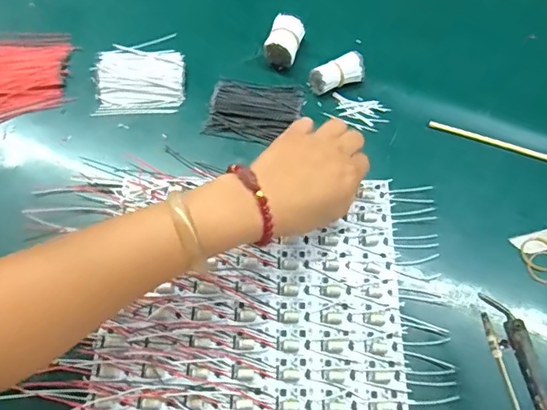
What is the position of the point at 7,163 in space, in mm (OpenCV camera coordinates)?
(-251, -39, 467)

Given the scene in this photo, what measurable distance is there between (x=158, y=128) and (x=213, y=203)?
0.187m

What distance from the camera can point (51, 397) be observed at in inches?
15.08

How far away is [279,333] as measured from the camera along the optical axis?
401 millimetres

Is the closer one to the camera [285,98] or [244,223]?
[244,223]

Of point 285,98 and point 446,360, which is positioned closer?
point 446,360

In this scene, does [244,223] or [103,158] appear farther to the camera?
[103,158]

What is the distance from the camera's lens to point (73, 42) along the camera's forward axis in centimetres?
52.6

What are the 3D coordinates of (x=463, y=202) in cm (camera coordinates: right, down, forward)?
(17.2, -0.2, 44.8)

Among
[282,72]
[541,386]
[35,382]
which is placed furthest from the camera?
[282,72]

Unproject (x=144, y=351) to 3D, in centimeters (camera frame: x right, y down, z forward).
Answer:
(-10.2, 11.5, 39.0)

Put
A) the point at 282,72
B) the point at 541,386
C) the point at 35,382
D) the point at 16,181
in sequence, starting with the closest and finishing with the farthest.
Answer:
the point at 541,386 < the point at 35,382 < the point at 16,181 < the point at 282,72

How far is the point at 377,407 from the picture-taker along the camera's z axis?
1.240 feet

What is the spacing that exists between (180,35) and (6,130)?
0.659ft

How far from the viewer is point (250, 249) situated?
0.430 meters

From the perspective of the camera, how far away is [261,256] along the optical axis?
42.7cm

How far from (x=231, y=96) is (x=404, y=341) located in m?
0.276

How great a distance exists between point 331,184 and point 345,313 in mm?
113

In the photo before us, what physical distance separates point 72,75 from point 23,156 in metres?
0.101

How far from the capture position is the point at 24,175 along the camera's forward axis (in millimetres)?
461

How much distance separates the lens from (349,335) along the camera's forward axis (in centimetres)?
40.1

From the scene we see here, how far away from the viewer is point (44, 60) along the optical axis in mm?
506

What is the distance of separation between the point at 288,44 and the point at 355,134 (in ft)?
0.456
